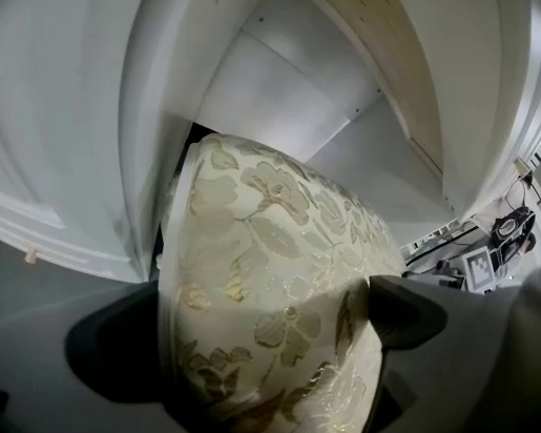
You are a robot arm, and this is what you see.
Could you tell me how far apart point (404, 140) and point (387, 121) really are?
12.4 cm
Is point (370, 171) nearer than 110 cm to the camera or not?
yes
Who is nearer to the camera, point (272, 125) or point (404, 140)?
point (404, 140)
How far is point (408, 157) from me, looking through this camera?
42.8 cm
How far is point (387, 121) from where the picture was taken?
49.6 cm
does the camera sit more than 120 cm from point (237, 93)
no
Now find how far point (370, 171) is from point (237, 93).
58.6 cm
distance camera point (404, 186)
43.4 cm
